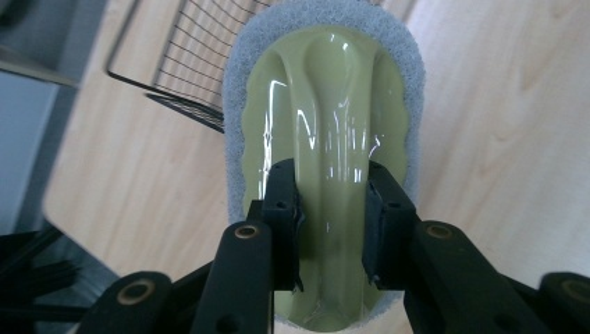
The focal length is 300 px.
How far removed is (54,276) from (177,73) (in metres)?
1.294

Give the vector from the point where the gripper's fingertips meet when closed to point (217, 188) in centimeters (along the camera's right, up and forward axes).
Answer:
(-9.4, -1.6, 21.4)

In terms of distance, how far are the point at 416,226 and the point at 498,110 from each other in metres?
0.219

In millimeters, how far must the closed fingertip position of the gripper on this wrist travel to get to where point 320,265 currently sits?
33

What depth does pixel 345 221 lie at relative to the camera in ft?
0.288

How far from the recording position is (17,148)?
3.932 ft

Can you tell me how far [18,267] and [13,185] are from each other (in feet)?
1.204

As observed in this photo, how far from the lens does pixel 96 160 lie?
1.305 feet

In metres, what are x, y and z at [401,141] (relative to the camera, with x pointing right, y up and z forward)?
(0.037, 0.009, 0.105)

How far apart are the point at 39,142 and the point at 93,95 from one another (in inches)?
46.44

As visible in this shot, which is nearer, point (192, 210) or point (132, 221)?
point (192, 210)

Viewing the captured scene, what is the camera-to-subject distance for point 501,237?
0.777ft

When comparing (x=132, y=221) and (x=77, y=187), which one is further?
(x=77, y=187)

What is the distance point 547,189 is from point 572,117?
0.185 feet

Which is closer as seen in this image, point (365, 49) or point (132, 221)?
point (365, 49)

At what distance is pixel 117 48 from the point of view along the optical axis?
0.384 m

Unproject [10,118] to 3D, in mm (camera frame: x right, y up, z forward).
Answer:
(-1082, 183, 1140)

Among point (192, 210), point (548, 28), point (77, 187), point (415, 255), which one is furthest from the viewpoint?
point (77, 187)

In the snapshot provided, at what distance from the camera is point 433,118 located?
255 mm

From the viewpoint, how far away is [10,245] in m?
1.090

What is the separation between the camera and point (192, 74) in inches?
13.30

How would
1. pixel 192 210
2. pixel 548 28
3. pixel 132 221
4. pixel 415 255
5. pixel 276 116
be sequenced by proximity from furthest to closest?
pixel 132 221 → pixel 192 210 → pixel 548 28 → pixel 276 116 → pixel 415 255

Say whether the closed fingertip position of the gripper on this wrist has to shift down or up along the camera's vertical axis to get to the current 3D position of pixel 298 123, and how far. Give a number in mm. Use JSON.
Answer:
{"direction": "up", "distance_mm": 20}

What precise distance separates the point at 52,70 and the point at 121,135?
4.488ft

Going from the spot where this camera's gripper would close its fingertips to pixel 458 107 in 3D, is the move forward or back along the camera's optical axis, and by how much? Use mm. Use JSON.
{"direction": "forward", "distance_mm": 135}

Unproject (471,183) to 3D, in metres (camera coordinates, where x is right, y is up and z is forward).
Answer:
(0.143, -0.013, 0.245)

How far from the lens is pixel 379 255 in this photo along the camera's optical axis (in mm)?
78
